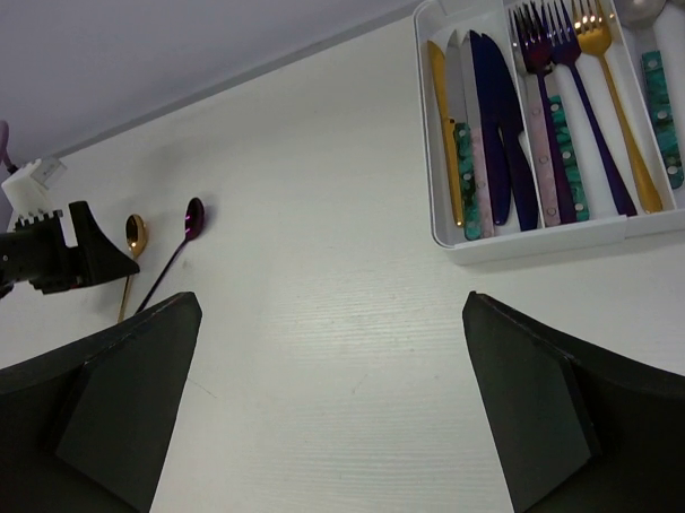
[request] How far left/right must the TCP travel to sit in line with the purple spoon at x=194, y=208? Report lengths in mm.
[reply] left: 163 millimetres
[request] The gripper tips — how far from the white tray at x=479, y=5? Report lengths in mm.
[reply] 414 millimetres
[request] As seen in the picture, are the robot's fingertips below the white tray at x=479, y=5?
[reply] yes
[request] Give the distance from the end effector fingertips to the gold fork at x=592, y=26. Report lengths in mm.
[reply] 384 millimetres
